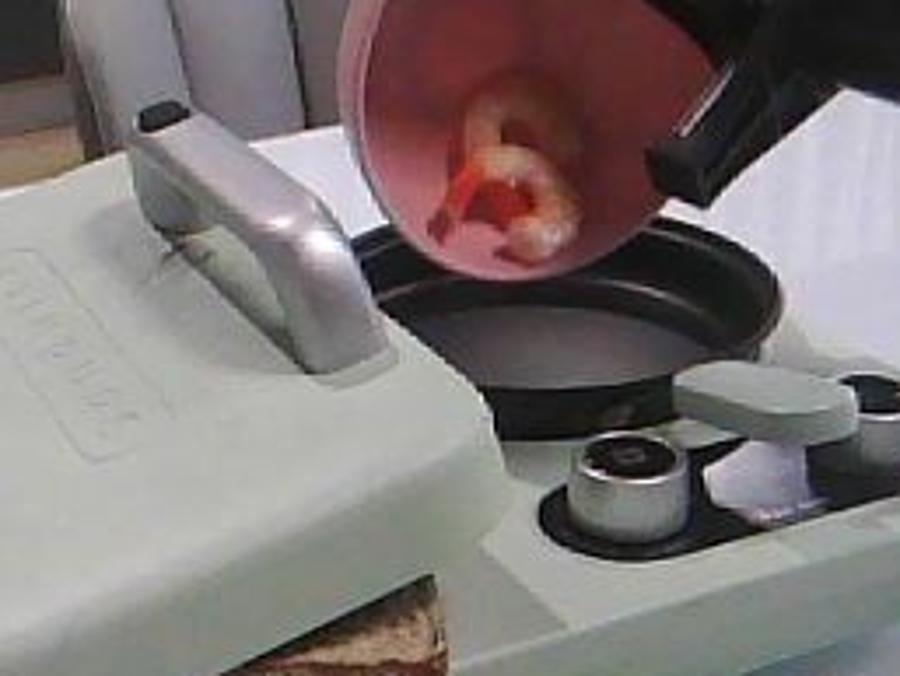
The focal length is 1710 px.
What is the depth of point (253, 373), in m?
0.45
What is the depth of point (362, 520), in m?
0.41
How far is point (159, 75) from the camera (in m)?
1.36
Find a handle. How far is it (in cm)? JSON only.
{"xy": [194, 173], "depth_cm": 48.3}
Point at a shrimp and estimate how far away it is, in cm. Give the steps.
Position in the image: (537, 232)
Edges: (462, 164), (574, 237)
Size in the image = √((574 - 462)² + (237 - 164)²) = 134 px
Actual size ≈ 4.4 cm
Depth = focal length · actual size / size in the image = 1710 · 4.4 / 134 = 56.1 cm
